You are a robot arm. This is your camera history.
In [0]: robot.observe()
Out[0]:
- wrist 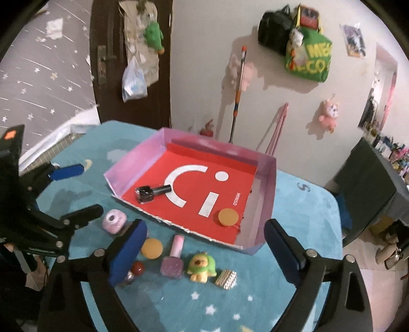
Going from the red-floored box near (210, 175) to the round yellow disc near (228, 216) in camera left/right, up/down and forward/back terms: 0.028 metres right, 0.076 metres down and 0.101 metres back.
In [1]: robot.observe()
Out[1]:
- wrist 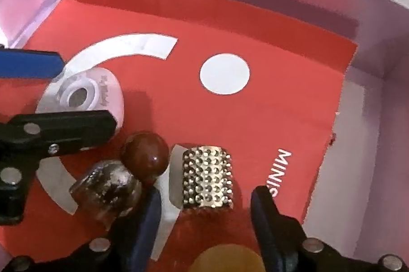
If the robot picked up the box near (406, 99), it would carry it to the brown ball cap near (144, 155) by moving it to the left in the frame.
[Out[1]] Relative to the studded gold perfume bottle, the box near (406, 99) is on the right in the image.
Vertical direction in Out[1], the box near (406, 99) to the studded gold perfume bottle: down.
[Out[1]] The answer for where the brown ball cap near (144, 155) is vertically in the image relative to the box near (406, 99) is down.
